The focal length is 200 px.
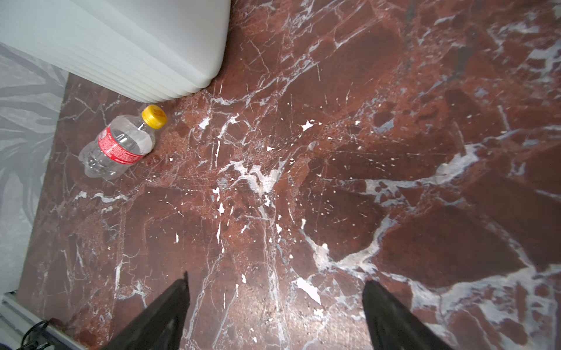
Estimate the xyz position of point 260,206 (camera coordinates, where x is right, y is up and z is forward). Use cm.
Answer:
(-1.5, -3.2, 22.8)

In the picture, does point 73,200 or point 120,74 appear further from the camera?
point 73,200

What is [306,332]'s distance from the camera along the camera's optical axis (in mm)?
184

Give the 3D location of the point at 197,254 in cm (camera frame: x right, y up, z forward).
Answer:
(-9.7, -9.3, 25.5)

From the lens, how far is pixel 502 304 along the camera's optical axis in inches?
5.32

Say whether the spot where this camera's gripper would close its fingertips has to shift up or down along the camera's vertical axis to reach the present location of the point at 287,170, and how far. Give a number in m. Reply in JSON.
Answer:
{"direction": "up", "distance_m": 0.057}

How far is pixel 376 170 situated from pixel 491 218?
8.3 centimetres

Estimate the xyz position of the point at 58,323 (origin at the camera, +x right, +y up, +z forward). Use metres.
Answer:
(-0.403, -0.258, 0.368)

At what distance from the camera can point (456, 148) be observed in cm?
16.0

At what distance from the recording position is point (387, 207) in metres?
0.174

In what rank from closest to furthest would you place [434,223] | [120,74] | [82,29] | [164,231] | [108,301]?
[434,223] → [82,29] → [120,74] → [164,231] → [108,301]

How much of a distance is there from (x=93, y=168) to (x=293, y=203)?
31.6 cm

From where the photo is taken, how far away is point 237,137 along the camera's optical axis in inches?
10.19

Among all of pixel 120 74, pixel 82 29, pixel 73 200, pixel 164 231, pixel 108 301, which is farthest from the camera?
pixel 73 200

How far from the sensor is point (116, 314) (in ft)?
0.993

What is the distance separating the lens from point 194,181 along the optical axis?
0.279 meters

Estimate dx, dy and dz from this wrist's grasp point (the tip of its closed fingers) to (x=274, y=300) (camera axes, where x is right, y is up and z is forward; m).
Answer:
(0.003, -0.068, 0.108)

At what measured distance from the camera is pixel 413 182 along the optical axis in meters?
0.169

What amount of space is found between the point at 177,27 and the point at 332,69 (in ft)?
0.567

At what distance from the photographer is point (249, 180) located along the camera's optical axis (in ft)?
0.788

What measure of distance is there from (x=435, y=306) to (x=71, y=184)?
2.125ft

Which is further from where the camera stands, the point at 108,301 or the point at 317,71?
the point at 108,301

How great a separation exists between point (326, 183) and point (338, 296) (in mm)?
97

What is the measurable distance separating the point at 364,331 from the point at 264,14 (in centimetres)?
36.2

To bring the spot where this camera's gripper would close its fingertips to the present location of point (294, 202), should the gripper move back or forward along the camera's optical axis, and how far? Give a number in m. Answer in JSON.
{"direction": "forward", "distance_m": 0.116}

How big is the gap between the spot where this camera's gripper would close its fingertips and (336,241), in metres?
0.111

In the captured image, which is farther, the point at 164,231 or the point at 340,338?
the point at 164,231
